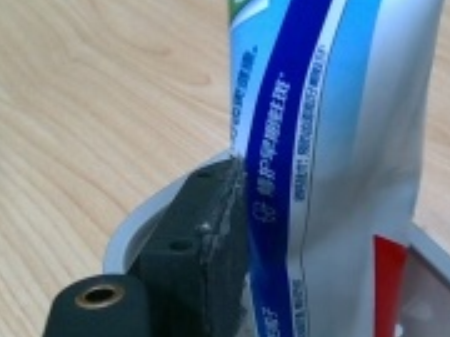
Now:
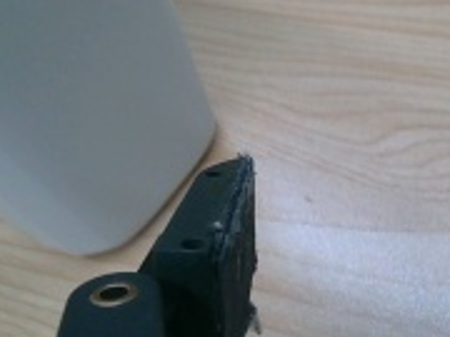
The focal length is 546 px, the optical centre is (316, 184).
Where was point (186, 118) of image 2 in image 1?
out of view
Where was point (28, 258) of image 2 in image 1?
out of view
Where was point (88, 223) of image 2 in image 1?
out of view
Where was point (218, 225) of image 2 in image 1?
on the gripper
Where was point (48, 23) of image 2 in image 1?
out of view
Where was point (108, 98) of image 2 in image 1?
out of view
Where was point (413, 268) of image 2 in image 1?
out of view
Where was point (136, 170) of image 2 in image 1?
out of view
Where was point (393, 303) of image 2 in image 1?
out of view
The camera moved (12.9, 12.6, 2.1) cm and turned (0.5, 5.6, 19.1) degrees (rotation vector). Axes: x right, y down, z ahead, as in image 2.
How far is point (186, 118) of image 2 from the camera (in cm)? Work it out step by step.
Match in image 1: out of view, so can't triangulate
Depth ≈ 16.4 cm
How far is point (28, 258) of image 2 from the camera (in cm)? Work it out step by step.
Match in image 1: out of view, so can't triangulate
Depth ≈ 17.1 cm
